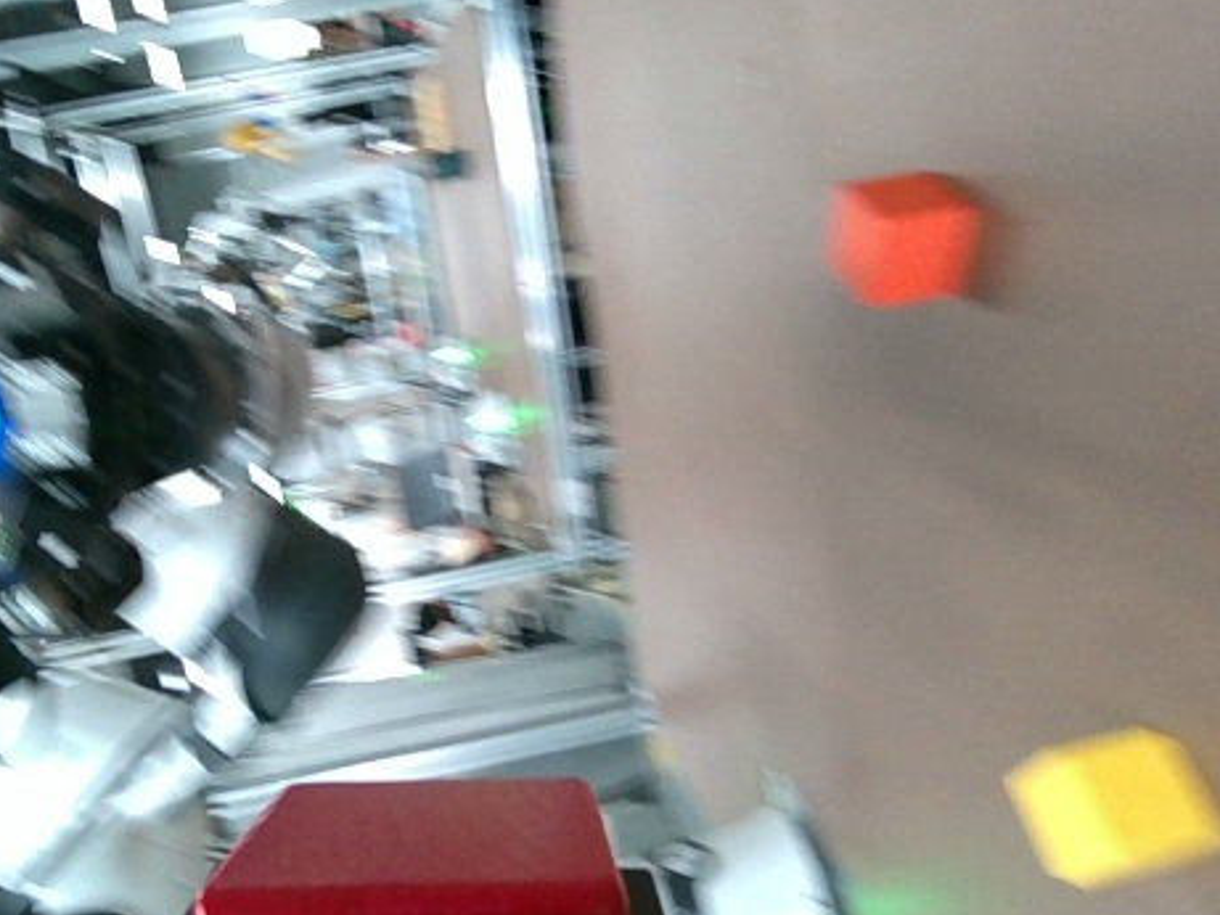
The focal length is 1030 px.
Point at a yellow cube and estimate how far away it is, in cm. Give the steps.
Pixel: (1118, 805)
Endpoints: (1101, 737), (1137, 875)
Size in pixels = sqrt((1137 - 1101)^2 + (875 - 737)^2) = 143 px
Physical size ≈ 6.0 cm
Distance = focal length * physical size / size in pixels = 1030 * 6.0 / 143 = 43.2 cm
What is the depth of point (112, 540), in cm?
32.3
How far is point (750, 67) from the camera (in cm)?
75.9
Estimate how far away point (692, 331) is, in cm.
104.3
